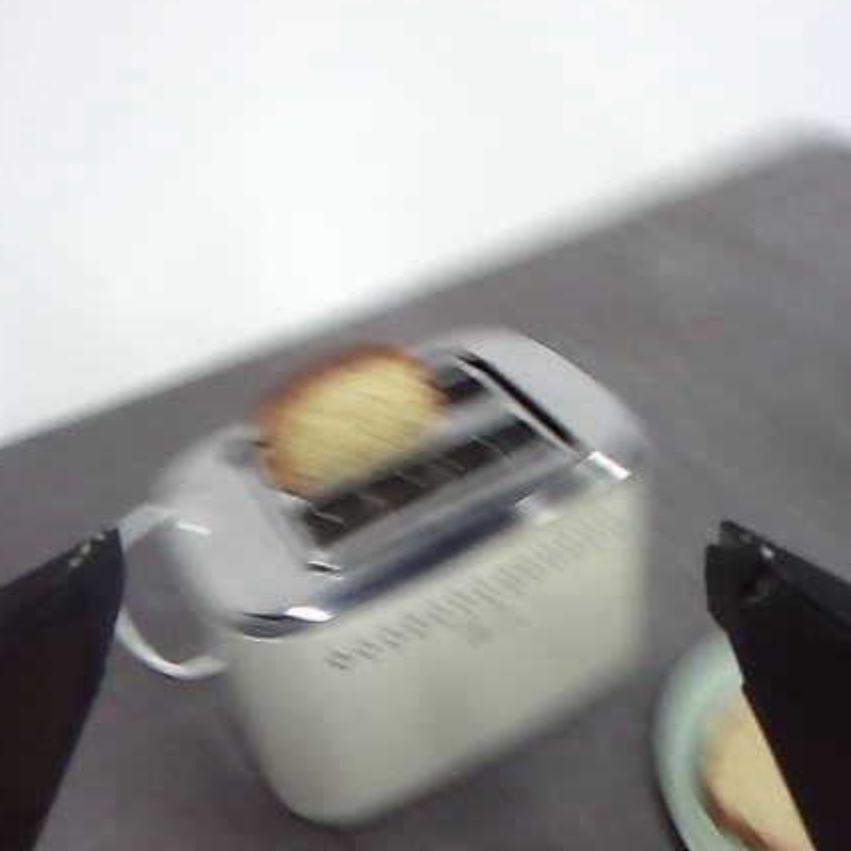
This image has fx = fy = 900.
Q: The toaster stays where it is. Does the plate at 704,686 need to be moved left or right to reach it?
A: left
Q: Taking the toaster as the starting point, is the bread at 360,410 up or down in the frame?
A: up
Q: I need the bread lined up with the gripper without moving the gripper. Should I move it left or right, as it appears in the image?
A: right
